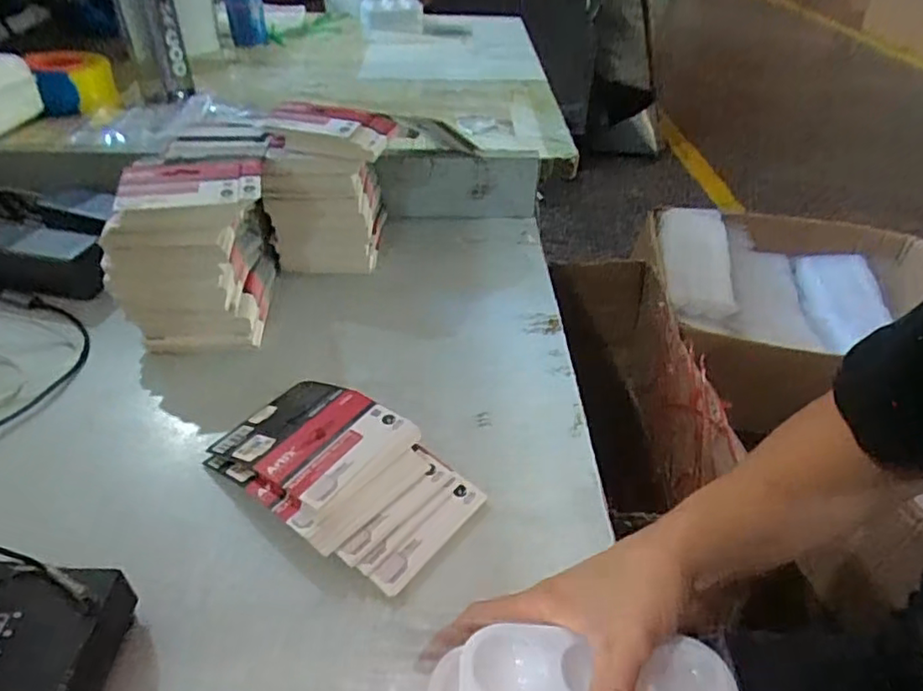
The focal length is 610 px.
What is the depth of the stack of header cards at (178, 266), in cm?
58.9
